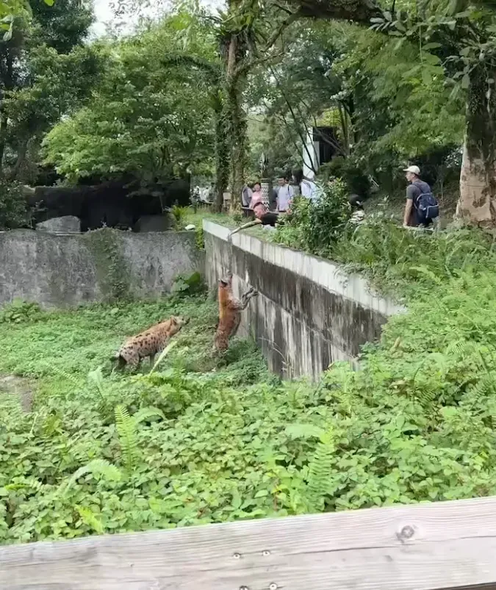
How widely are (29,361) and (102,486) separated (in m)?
8.23

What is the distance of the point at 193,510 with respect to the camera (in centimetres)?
237

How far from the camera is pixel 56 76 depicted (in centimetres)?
1725

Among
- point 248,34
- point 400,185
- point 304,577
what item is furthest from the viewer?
point 400,185

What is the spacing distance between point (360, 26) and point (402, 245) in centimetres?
306

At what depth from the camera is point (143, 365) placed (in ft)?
31.7

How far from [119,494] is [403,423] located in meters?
1.33

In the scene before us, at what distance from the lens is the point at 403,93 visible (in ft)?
45.7

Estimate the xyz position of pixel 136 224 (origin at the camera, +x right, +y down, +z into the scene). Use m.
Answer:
(-3.88, -2.45, 22.73)

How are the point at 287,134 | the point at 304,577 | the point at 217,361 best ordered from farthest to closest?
1. the point at 287,134
2. the point at 217,361
3. the point at 304,577

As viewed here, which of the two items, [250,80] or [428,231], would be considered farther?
[250,80]

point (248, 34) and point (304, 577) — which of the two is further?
point (248, 34)

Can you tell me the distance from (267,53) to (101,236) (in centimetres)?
530

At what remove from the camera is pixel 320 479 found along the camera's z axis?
2463 millimetres

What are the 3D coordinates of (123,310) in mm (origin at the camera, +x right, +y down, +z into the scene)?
(-2677, 331, 14023)

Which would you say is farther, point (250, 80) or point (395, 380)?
point (250, 80)

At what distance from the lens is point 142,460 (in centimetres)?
302

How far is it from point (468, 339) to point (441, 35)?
4.05 meters

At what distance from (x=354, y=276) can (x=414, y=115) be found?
9.71 m

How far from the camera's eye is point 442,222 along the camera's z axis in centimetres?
1045

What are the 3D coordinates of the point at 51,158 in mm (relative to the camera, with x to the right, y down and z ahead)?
(-6311, -4396, 21047)

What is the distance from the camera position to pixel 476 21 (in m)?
7.08

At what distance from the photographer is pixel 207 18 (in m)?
11.8
